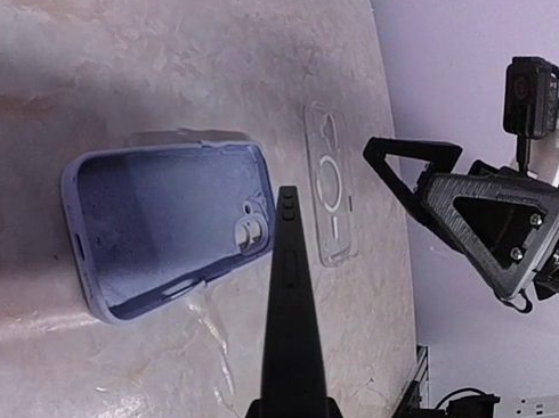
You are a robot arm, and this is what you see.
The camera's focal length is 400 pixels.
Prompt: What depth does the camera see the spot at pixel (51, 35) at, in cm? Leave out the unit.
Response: 14.9

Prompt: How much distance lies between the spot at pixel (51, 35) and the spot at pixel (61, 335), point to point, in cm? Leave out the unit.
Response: 13.0

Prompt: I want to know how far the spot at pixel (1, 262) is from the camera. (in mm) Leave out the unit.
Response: 126

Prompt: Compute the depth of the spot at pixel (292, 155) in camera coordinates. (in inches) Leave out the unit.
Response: 12.9

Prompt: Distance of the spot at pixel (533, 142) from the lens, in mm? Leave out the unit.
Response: 229

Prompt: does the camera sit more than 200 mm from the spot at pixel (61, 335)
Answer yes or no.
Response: no

